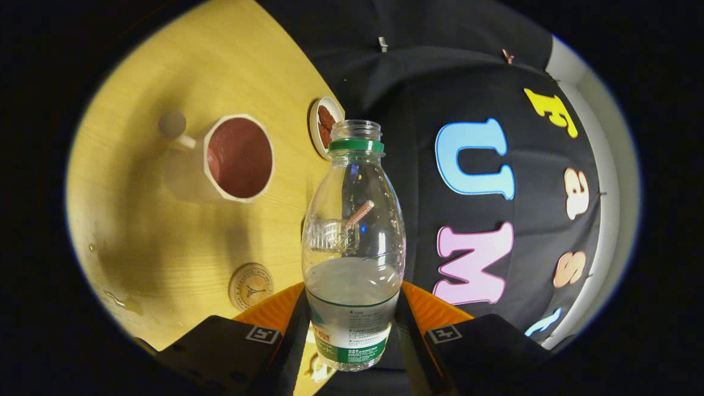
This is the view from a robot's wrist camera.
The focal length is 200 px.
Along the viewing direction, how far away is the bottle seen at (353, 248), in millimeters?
The range from the camera to the bottle seen at (353, 248) is 94 millimeters.
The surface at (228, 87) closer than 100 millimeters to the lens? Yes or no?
No
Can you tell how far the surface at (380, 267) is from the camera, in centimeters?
Seen from the camera, the surface at (380, 267) lies at a depth of 9.5 centimeters.
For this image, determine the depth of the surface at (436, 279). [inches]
Looking through the camera, the surface at (436, 279) is about 21.6 inches away.
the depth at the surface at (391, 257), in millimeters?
The range from the camera to the surface at (391, 257) is 98 millimeters.
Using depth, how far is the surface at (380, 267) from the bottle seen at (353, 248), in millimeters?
Taking depth into account, the surface at (380, 267) and the bottle seen at (353, 248) are 19 millimeters apart.
